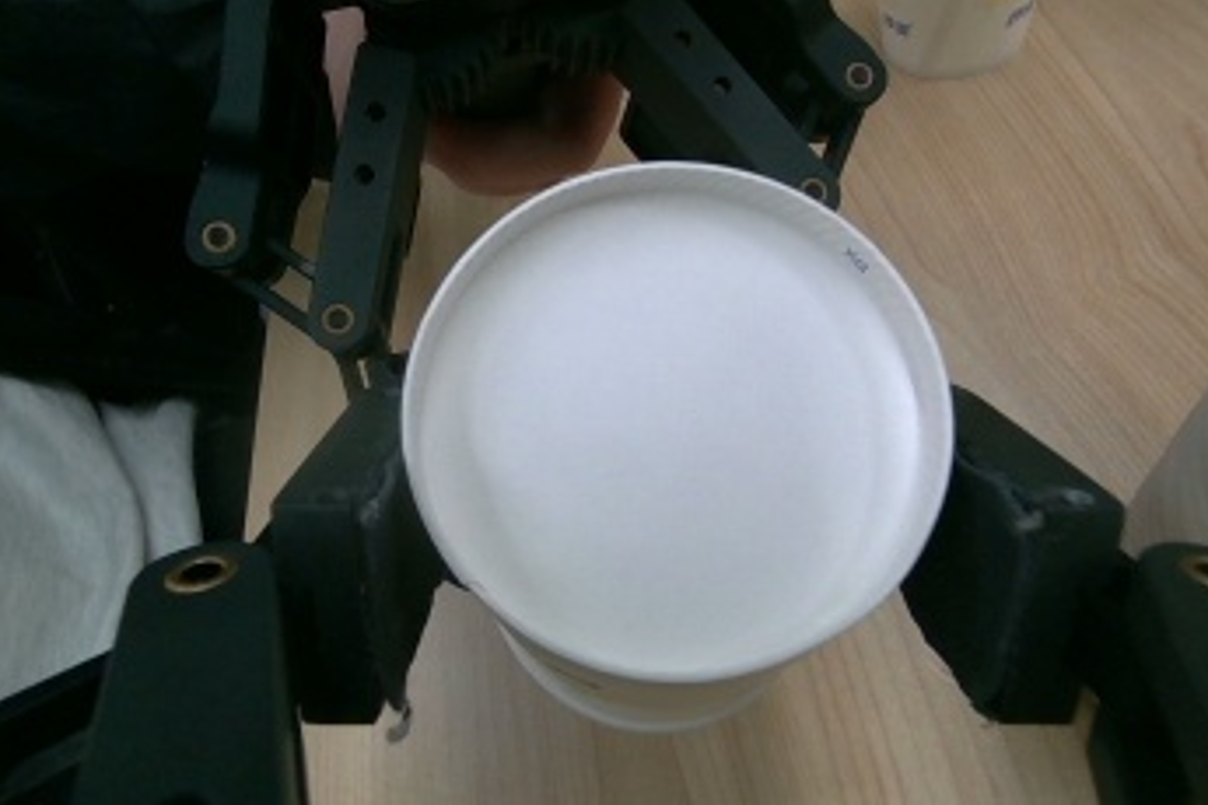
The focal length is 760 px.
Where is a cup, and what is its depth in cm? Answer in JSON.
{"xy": [674, 414], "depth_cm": 7.8}
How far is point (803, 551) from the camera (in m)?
0.074
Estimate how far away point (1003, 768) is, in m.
0.172
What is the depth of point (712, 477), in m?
0.076
